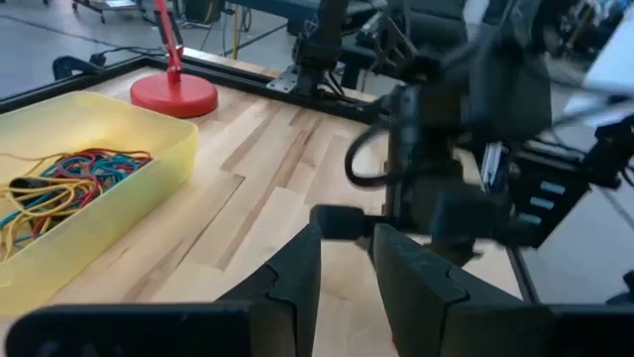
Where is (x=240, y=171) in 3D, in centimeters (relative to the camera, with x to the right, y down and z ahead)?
(-11.3, -1.5, 45.7)

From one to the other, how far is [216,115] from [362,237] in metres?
0.42

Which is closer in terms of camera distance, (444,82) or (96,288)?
(444,82)

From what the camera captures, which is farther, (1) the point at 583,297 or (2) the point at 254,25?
(2) the point at 254,25

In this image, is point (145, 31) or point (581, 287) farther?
point (145, 31)

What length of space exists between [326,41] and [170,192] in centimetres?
38.5

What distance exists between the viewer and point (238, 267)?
0.33 m

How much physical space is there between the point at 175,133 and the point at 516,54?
383 mm

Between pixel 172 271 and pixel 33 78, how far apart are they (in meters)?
3.09

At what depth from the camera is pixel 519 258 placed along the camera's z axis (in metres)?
0.41

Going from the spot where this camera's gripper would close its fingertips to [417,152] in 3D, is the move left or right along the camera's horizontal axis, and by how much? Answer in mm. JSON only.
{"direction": "right", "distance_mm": 70}

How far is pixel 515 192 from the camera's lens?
658 millimetres

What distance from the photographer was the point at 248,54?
10.554 feet

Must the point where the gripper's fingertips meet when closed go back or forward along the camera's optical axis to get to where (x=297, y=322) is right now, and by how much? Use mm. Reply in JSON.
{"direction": "back", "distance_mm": 50}

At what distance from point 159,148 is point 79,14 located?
15.487ft

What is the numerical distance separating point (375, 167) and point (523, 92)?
333 millimetres

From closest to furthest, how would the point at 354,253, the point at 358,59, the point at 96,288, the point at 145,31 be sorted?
the point at 96,288 < the point at 354,253 < the point at 358,59 < the point at 145,31

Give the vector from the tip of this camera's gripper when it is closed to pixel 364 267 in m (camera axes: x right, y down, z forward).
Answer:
(0.039, 0.075, 0.245)

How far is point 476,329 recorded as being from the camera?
1.96 inches

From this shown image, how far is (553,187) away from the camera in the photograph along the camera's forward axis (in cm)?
63.5

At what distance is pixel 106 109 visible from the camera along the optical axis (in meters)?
0.44

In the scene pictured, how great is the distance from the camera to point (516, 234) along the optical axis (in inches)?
10.23

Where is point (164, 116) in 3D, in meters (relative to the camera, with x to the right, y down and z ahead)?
(-0.201, -0.085, 0.415)

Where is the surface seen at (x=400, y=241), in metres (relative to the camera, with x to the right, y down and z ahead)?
(0.023, 0.017, 0.090)

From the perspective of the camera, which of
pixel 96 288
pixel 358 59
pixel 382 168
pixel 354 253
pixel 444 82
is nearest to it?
pixel 444 82

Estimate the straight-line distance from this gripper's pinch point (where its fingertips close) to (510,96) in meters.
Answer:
0.16

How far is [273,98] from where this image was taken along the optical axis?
0.68 meters
